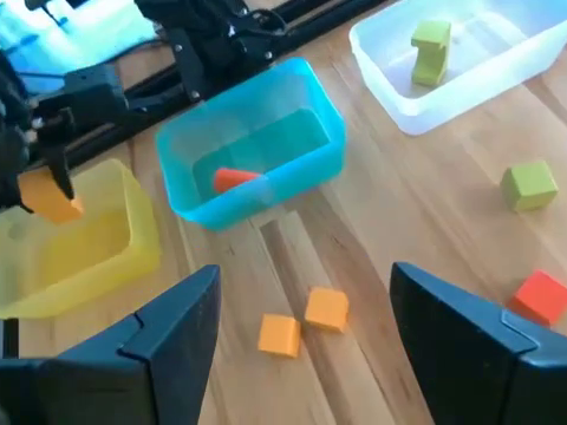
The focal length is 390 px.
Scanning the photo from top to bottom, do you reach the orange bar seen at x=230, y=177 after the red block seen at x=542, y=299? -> no
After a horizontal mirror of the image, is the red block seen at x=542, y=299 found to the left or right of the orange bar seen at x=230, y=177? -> left
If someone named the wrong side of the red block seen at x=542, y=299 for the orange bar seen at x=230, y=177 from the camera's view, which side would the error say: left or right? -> right
